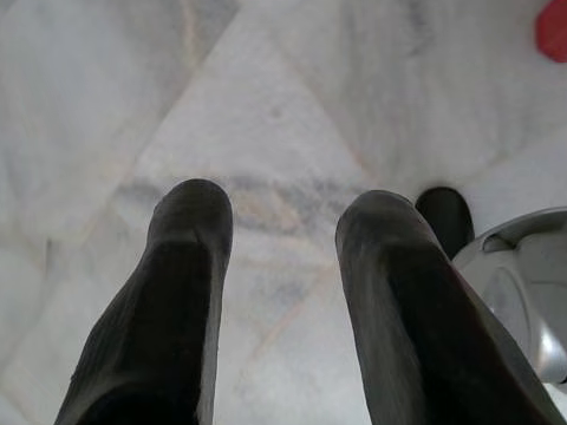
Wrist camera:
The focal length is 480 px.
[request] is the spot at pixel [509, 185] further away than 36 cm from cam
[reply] yes
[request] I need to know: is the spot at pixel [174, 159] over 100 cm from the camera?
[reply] no
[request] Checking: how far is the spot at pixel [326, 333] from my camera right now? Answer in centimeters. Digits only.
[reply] 68.6
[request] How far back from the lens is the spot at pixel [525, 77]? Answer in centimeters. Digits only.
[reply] 60.3
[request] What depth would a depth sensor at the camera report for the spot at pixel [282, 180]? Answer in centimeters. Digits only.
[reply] 67.7
